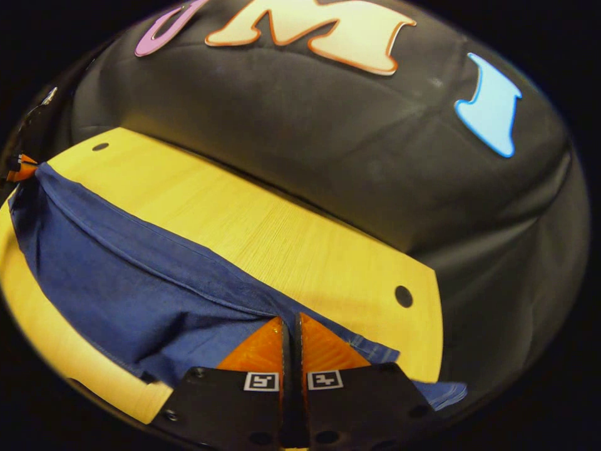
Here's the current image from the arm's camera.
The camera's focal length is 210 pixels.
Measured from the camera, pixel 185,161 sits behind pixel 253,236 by 0.06 metres.
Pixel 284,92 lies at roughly 0.27 metres from the camera.
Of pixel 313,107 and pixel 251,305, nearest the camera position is pixel 251,305.
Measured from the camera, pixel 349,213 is 0.41 metres away.
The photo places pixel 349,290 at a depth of 0.30 metres.
